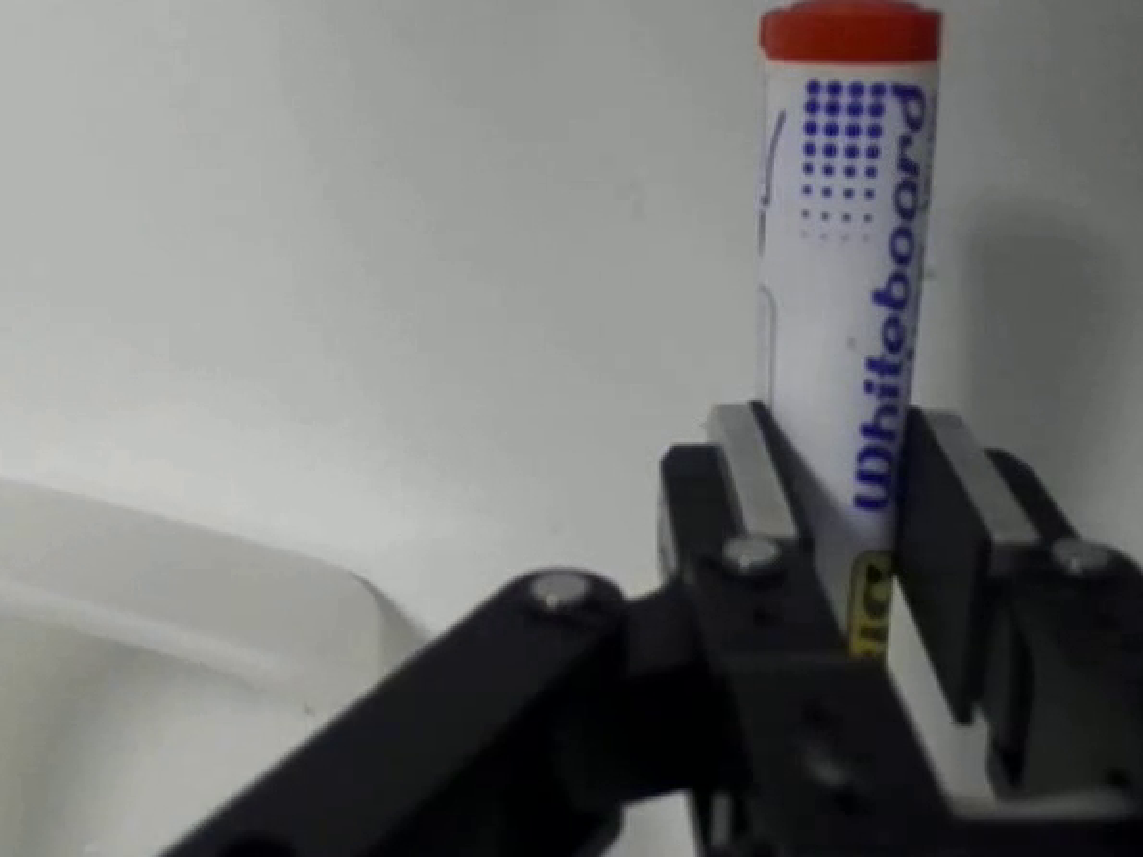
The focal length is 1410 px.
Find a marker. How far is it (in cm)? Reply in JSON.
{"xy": [846, 281], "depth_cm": 15.7}
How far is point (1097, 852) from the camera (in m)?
0.10
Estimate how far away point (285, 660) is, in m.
0.24
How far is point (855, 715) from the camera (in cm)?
10.1
